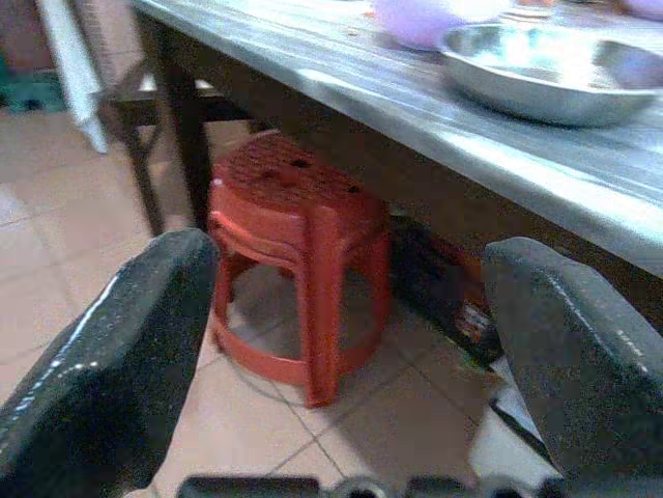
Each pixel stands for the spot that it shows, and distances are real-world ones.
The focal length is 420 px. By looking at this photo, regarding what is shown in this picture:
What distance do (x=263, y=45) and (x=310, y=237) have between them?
0.966 feet

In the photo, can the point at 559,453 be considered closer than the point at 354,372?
Yes

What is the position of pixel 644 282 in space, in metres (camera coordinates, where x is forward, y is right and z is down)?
(0.190, 0.139, 0.019)

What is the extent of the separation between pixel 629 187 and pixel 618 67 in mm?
148

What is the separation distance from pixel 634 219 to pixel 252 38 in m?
0.357

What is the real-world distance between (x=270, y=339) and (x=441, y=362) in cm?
39.4

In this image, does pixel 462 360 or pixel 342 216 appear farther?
pixel 462 360

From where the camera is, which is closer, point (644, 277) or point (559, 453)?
point (559, 453)

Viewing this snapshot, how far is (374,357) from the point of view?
95.8cm

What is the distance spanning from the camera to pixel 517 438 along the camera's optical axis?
615mm

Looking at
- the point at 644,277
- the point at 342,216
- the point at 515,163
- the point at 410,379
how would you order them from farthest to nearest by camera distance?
the point at 410,379 → the point at 342,216 → the point at 515,163 → the point at 644,277

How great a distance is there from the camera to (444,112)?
276 millimetres

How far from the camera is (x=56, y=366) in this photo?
0.055m

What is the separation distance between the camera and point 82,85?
1.422 meters

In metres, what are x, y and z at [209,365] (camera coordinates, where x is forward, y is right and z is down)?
(0.929, -0.274, 0.273)

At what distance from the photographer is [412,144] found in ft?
0.894

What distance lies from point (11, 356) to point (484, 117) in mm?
1084

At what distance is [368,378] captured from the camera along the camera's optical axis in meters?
0.916

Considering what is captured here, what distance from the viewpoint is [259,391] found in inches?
34.97

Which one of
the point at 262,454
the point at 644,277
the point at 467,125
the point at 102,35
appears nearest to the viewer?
the point at 644,277

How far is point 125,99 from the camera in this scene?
1.008m

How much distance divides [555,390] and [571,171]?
6.93 inches

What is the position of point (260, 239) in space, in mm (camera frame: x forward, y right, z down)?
(643, -112, -4)
